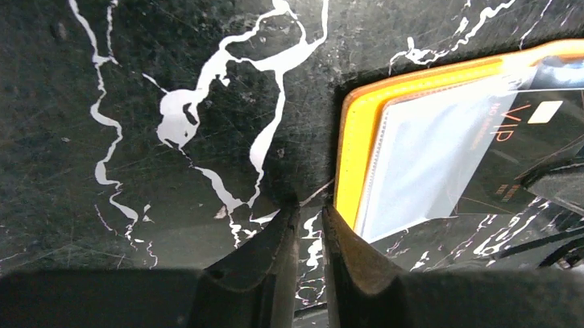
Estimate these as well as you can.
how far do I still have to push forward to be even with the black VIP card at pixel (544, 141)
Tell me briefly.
2.0 cm ahead.
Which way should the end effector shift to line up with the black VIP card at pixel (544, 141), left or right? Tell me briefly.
The black VIP card at pixel (544, 141)? right.
